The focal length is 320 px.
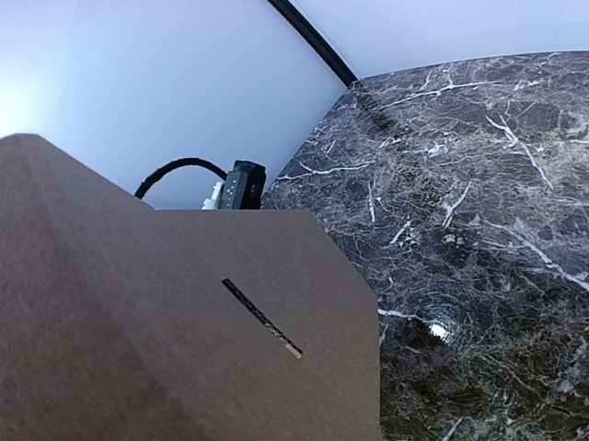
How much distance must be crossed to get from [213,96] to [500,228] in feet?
2.111

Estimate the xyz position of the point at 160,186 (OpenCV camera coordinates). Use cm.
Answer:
(-28.6, -8.0, 67.9)

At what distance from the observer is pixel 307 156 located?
700 mm

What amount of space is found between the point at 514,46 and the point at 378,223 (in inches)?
16.63

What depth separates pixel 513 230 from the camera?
0.870 ft

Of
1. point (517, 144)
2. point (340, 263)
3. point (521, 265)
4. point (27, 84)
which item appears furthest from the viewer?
point (27, 84)

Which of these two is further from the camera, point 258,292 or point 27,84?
point 27,84

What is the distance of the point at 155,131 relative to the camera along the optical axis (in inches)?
25.45

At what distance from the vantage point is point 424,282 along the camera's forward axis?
0.314 metres

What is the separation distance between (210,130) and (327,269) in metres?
0.608

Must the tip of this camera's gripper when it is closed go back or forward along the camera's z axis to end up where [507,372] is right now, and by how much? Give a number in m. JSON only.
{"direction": "forward", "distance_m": 0.102}

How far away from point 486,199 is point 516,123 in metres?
0.131

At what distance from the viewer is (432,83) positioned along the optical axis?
0.520m

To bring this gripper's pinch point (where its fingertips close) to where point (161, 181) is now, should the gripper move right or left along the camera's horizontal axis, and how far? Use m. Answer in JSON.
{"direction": "left", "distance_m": 0.284}

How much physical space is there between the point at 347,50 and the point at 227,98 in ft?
1.116

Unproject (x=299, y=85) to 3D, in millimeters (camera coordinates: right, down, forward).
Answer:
(36, -360, 782)

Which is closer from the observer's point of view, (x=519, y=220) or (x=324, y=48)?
(x=519, y=220)

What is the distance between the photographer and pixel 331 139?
2.190ft

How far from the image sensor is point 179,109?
2.168 ft

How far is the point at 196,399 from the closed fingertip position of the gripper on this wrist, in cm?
4.7

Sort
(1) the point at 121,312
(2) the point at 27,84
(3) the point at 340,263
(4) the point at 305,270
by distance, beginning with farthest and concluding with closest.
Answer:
(2) the point at 27,84 → (3) the point at 340,263 → (4) the point at 305,270 → (1) the point at 121,312

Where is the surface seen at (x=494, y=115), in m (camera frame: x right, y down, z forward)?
(0.296, -0.151, 0.363)

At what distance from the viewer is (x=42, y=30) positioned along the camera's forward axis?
0.464 m

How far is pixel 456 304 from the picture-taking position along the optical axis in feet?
0.887

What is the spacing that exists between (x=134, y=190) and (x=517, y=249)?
2.292 ft

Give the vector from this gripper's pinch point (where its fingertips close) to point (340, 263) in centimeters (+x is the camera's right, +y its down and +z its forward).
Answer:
(3.7, -2.4, 11.9)

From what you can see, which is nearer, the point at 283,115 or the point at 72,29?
the point at 72,29
